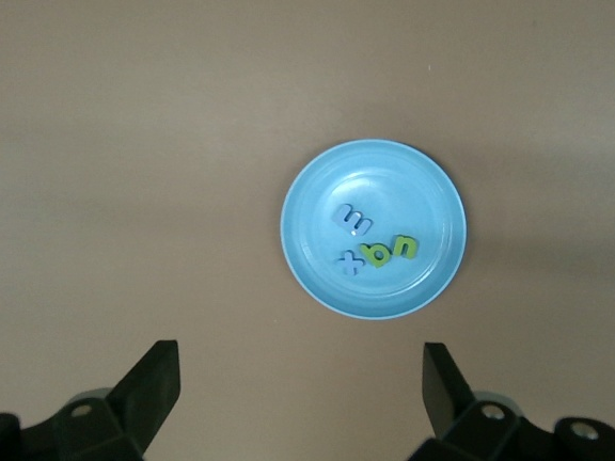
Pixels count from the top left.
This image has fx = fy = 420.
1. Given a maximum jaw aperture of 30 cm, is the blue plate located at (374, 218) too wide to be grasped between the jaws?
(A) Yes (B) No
(B)
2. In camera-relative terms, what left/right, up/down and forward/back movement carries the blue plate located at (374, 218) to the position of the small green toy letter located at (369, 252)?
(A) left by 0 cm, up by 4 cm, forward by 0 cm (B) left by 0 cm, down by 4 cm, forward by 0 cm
(B)
